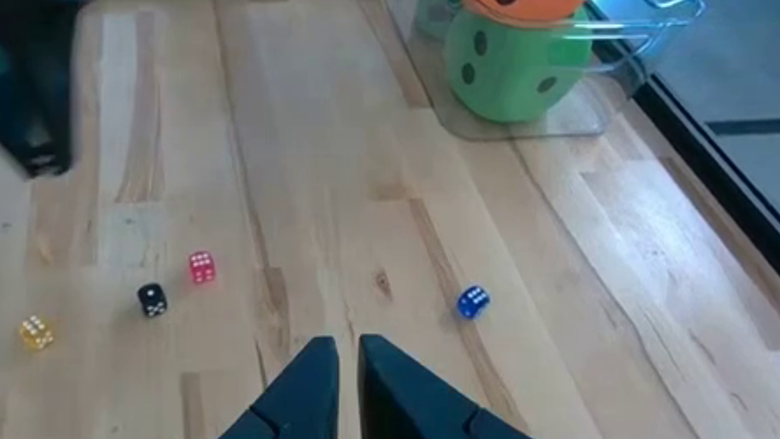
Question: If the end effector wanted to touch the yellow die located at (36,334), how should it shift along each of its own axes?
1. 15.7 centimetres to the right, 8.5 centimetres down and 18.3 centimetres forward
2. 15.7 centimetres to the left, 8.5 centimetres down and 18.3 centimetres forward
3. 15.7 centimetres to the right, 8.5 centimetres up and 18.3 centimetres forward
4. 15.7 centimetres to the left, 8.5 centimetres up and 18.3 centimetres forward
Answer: 2

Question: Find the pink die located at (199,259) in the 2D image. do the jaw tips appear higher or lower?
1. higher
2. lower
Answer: 2

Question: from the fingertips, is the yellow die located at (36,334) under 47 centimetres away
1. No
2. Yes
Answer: 2

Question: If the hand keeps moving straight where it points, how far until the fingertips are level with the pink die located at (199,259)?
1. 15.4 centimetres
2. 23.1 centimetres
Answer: 2

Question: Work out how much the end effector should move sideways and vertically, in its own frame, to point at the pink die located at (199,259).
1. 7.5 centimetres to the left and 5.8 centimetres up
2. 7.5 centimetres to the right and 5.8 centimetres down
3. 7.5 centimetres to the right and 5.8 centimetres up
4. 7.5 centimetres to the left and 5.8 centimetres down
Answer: 4

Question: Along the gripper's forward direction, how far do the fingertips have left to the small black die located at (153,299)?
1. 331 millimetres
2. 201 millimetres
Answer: 2

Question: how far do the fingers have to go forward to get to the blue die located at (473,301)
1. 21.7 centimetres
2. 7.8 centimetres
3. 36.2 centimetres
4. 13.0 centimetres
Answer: 1

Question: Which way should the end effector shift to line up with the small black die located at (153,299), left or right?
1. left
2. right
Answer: 1

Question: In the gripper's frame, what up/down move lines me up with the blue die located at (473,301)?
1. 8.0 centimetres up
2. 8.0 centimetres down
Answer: 2

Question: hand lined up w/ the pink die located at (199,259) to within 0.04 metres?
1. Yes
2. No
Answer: 2

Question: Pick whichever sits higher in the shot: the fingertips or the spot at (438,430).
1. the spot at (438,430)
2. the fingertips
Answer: 2

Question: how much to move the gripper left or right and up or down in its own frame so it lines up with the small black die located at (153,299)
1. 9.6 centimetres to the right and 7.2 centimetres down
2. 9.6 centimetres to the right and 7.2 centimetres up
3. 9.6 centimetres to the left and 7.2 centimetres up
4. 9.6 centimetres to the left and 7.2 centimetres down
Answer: 4

